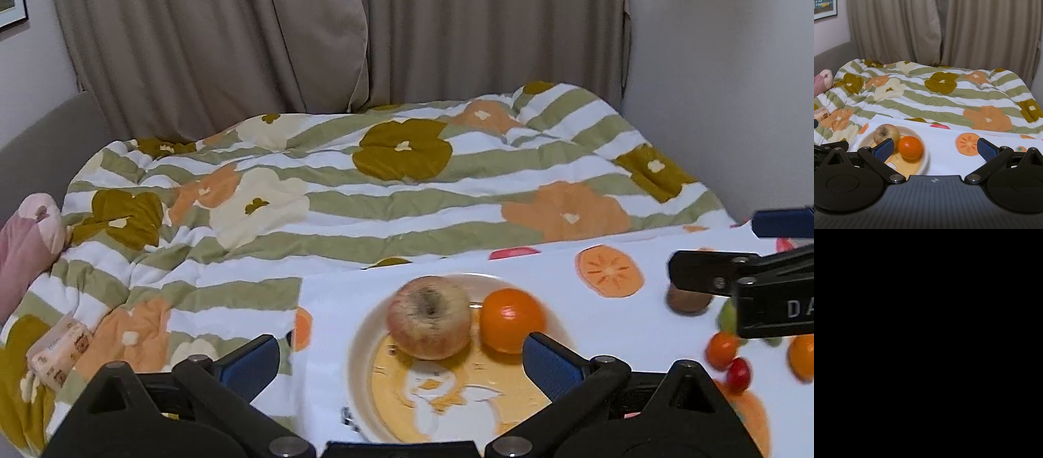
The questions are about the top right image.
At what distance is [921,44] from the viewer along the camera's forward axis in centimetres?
112.5

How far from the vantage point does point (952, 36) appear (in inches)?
42.46

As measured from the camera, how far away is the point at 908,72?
3.973ft

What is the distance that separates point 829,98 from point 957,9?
4.392 ft

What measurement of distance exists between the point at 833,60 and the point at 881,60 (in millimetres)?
613

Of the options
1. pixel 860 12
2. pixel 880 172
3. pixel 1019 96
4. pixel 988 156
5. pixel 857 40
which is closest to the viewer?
pixel 880 172

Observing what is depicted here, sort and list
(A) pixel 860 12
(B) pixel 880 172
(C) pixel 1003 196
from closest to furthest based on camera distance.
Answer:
(C) pixel 1003 196
(B) pixel 880 172
(A) pixel 860 12

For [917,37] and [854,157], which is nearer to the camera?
[854,157]

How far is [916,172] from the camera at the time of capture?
28.8 centimetres

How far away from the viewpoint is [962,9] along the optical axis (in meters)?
0.89

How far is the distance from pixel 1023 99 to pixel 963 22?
860mm

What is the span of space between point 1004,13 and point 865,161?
4.609ft

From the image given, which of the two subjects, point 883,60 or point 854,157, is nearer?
point 854,157

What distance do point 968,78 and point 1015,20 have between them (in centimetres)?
80.2

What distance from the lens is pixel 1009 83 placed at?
904 millimetres

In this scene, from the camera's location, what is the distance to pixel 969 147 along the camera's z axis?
1.164 ft

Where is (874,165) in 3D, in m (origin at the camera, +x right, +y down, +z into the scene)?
(-0.032, 0.030, 0.069)

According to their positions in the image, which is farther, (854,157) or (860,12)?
(860,12)

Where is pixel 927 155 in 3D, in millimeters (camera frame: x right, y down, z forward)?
(-3, 99, 305)

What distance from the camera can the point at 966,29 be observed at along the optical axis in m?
1.01

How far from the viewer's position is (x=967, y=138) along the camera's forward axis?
0.38m

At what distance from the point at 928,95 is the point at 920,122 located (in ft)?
1.53

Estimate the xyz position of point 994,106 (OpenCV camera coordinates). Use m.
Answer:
(0.414, -0.050, 0.747)
